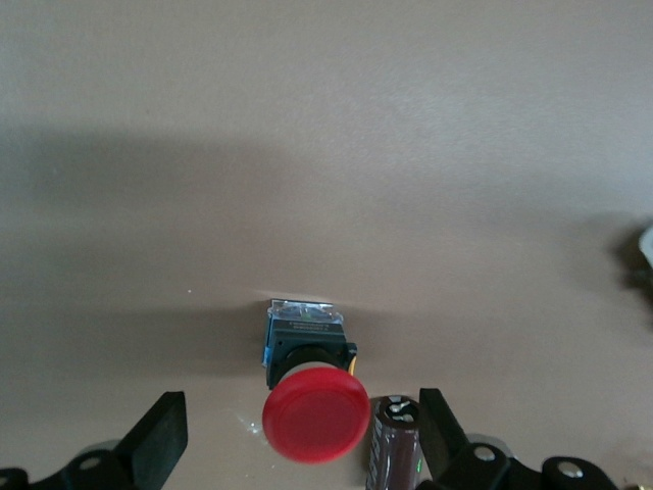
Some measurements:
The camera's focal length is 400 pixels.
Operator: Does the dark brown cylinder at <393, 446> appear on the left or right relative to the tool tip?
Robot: right
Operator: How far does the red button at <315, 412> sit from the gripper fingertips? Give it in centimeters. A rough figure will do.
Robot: 3
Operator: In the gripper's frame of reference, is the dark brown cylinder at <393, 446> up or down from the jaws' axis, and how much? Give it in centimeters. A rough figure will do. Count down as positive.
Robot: 5
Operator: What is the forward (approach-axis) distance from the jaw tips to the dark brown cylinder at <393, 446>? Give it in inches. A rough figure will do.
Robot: 2
